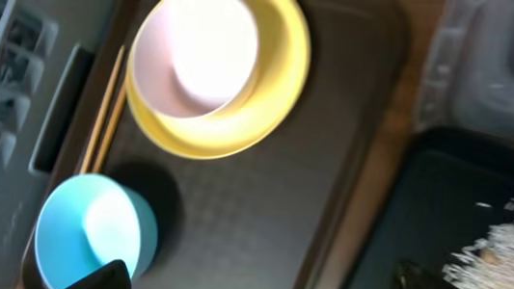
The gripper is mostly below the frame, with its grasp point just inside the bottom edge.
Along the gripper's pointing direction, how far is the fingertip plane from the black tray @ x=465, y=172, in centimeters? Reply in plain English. In the gripper's forward direction, the gap from the tips to the black tray @ x=465, y=172 measures 15.1 centimeters.
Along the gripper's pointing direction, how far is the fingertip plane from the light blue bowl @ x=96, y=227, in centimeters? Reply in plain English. In the gripper's forward direction, the gap from the tips to the light blue bowl @ x=96, y=227 measures 20.4 centimeters.
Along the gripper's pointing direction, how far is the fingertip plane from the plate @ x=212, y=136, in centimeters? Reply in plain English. In the gripper's forward direction, the gap from the tips to the plate @ x=212, y=136 measures 22.0 centimeters.
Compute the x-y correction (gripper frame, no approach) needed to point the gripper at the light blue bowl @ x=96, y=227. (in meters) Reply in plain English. Aligning the claw with the light blue bowl @ x=96, y=227 in the end effector's frame takes 0.168 meters left and 0.121 meters down.
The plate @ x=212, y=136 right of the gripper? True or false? False.
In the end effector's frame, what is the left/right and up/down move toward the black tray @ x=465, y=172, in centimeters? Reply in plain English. In the gripper's own frame, pointing the fingers straight at the black tray @ x=465, y=172 calls for a shift of 16.5 centimeters right and 3.1 centimeters down.
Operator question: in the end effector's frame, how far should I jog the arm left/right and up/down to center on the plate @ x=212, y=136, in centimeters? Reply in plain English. In the gripper's frame, pointing the fingers straight at the plate @ x=212, y=136 calls for a shift of 4.1 centimeters left and 2.4 centimeters down.
